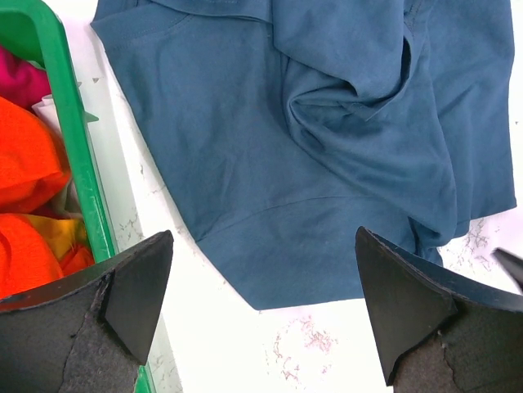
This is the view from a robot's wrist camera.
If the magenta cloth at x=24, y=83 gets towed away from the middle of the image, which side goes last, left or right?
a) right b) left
a) right
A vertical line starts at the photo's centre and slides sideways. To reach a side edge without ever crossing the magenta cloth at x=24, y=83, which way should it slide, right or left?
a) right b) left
a) right
